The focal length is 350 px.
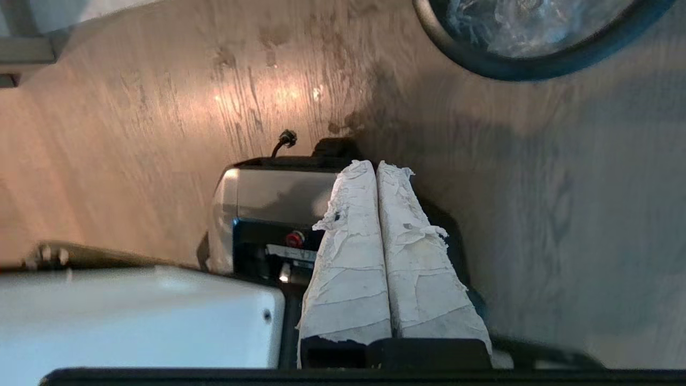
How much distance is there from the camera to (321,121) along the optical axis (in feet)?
2.544

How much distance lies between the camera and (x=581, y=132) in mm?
576

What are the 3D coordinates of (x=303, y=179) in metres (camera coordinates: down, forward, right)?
(-0.026, 0.539, -0.061)

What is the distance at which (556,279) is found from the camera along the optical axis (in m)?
0.692

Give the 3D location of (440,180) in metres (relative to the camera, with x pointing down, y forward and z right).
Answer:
(-0.033, 0.712, 0.200)

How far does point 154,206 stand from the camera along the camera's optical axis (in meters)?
1.167

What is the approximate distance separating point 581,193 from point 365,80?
45.2 centimetres

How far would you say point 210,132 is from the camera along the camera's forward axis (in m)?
0.931

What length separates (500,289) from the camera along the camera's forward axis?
75.6 cm

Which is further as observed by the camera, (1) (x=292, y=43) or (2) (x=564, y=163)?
(1) (x=292, y=43)

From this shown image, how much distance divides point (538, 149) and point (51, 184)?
1745 millimetres

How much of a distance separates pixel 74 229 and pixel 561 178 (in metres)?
1.771

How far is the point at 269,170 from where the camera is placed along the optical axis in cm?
56.2

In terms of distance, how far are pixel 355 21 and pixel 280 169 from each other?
33.8 cm

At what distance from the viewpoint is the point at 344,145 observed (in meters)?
0.711

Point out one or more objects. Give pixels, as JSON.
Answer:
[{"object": "bag", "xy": [525, 26]}]

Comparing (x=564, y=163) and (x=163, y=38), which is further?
(x=163, y=38)

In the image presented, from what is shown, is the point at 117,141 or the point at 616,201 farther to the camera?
the point at 117,141
